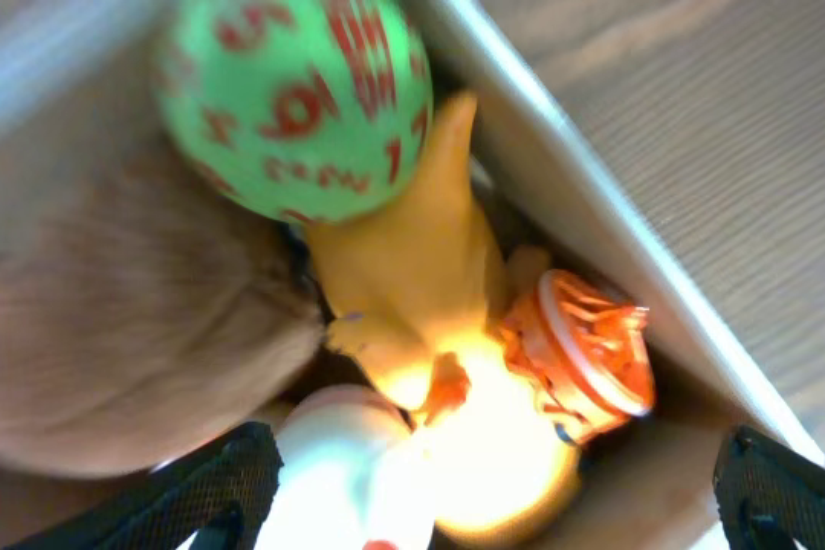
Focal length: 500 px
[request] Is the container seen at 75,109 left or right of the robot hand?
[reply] Should be left.
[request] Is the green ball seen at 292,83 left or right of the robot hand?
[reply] Should be left.
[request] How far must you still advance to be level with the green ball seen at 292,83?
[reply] About 0.041m, forward only.
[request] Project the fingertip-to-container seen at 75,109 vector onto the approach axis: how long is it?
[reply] 0.051m in the pointing direction.
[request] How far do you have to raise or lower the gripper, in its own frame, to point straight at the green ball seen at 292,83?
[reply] Roughly 0.063m up.
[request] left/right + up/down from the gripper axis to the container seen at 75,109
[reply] You'd move 0.097m left and 0.056m up.
